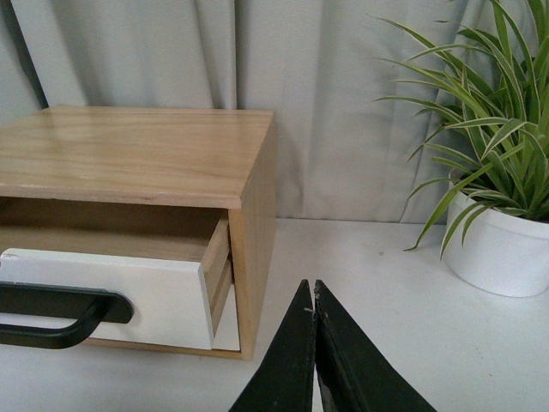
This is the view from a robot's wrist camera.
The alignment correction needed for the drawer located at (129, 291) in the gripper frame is 108 millimetres to the left and 95 millimetres down.
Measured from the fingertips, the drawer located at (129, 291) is 174 millimetres away.
